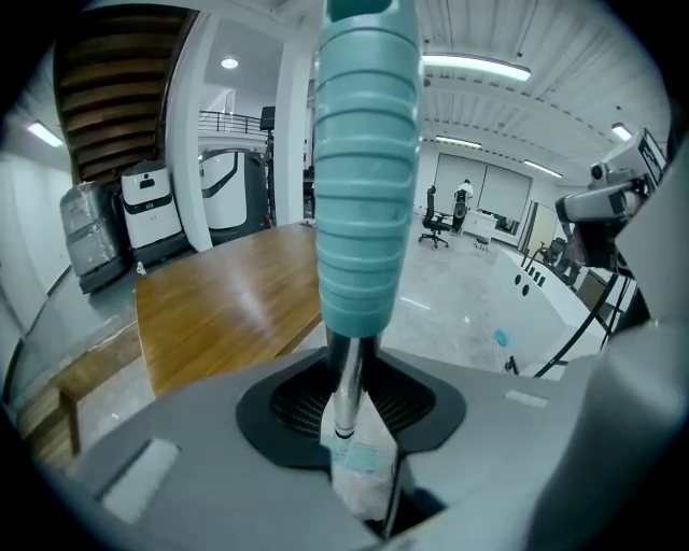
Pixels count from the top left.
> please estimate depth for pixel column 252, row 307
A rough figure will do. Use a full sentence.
The camera is separated from pixel column 252, row 307 by 317 mm.
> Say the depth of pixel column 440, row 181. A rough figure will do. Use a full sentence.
The camera is separated from pixel column 440, row 181 by 4626 mm.
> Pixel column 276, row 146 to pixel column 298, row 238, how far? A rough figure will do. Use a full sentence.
The distance separating pixel column 276, row 146 and pixel column 298, row 238 is roughly 1366 mm.
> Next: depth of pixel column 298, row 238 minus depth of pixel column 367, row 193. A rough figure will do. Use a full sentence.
The distance from the camera to pixel column 298, row 238 exceeds that to pixel column 367, row 193 by 663 mm.
